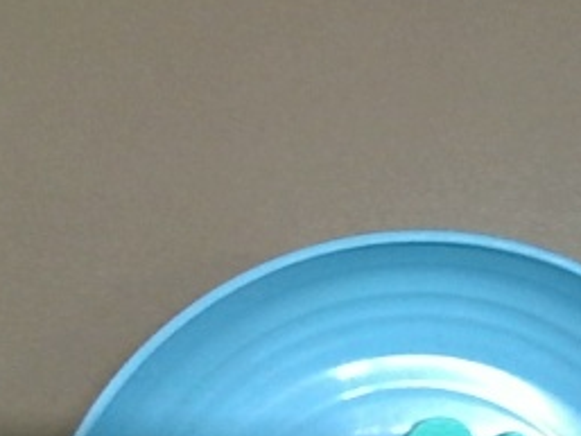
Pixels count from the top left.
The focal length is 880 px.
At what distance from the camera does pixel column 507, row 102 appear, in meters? In this image, the depth of pixel column 507, row 102 is roughly 0.25 meters.
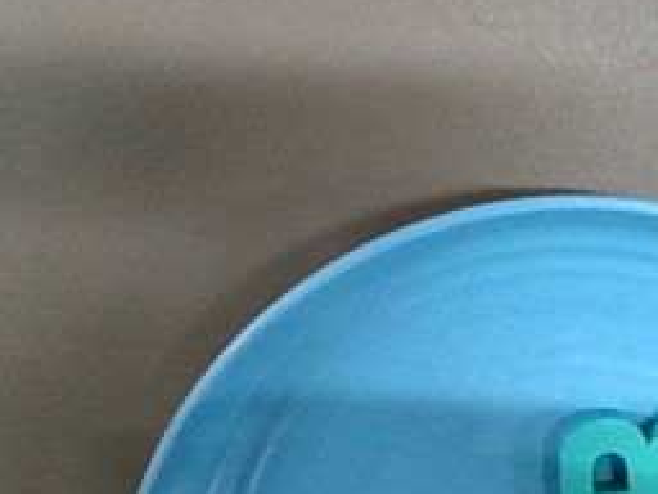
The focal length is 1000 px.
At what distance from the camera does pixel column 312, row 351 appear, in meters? In this image, the depth of pixel column 312, row 351 is roughly 0.22 meters.
